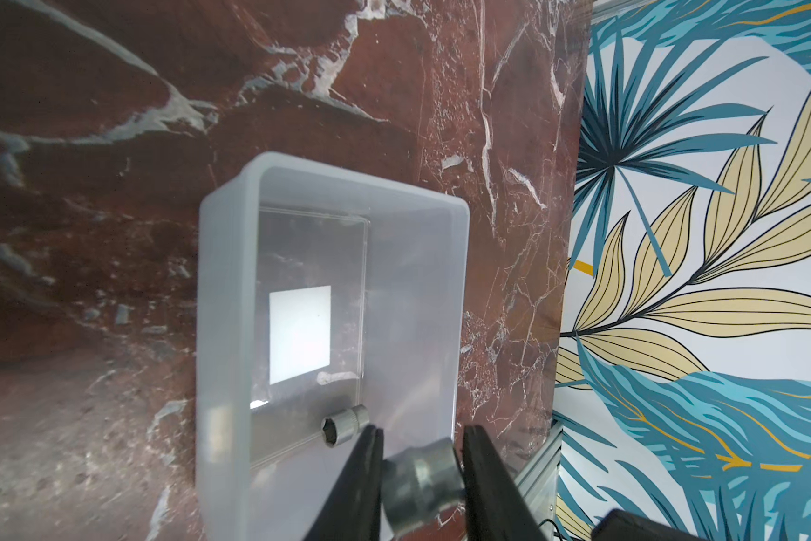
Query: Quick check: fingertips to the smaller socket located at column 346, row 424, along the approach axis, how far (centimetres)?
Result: 6.0
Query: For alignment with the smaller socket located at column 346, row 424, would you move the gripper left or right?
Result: left
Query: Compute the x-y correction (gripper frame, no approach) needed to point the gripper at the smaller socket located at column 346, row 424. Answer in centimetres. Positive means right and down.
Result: (-4.3, 7.4)
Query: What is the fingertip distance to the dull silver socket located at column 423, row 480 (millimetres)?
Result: 15
